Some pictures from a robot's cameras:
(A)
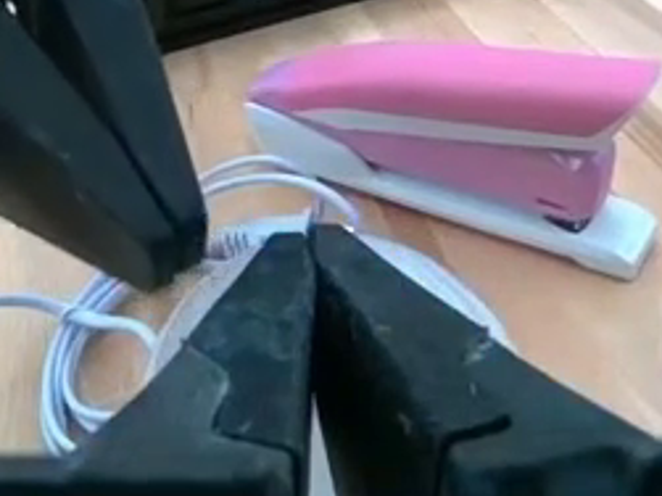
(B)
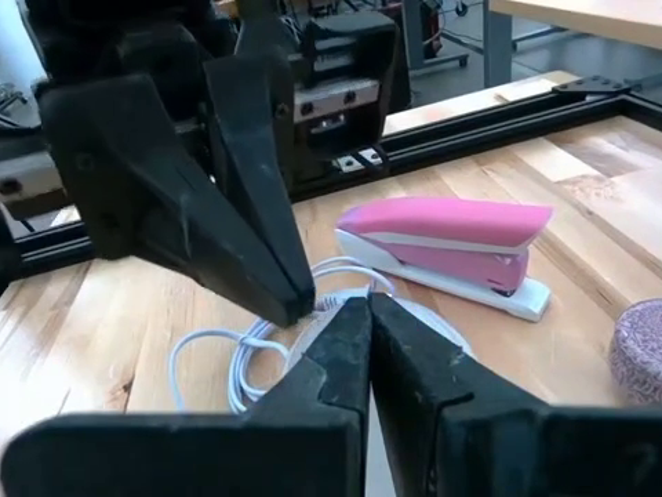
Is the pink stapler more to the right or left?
Right

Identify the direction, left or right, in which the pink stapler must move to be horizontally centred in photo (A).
Left

